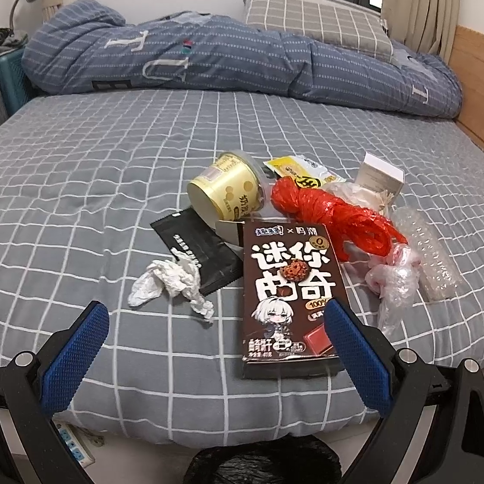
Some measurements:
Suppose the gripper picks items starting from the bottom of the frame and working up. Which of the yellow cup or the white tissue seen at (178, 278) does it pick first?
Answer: The white tissue
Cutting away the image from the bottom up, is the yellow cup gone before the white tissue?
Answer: No
